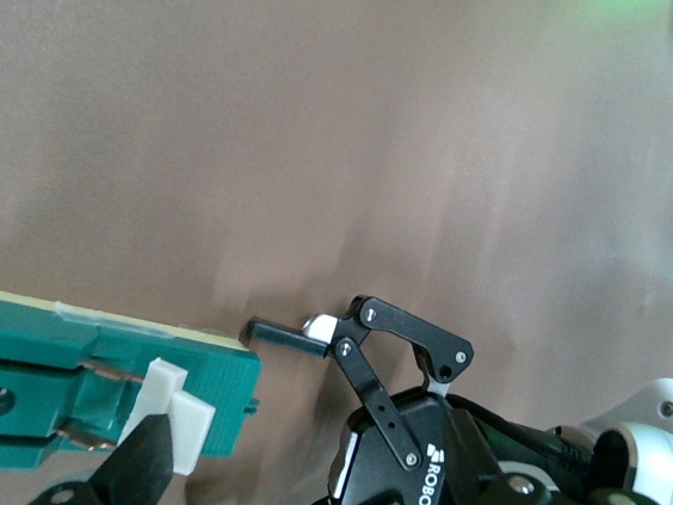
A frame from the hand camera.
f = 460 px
Prompt: Can you tell me whether the white lever located at <176, 412> or pixel <139, 236> is closer to the camera?
Response: the white lever located at <176, 412>

Prompt: Tell me how far into the scene pixel <50, 214> sits, measured from the camera. Give it in cm.
Response: 17.3 cm

Prompt: Distance from the white lever located at <176, 412> to pixel <604, 467>, in cm?
Response: 16.4 cm

Prompt: is the camera less than 10 cm away from pixel <288, 20>
Response: no

Prompt: Pixel <604, 467> — depth, in cm?
Response: 18.0 cm

Prompt: Which has the lower depth value, pixel <167, 133> or pixel <581, 355>?
Response: pixel <167, 133>

